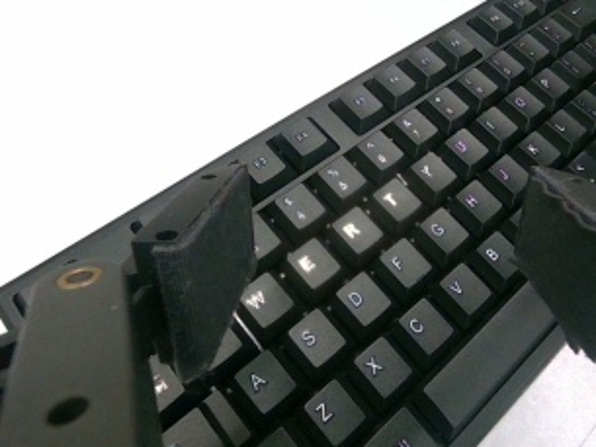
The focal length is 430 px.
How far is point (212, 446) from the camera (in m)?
0.112
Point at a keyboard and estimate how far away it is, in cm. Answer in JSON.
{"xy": [393, 336], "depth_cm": 13.4}
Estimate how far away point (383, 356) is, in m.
0.127
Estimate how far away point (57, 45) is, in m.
0.191
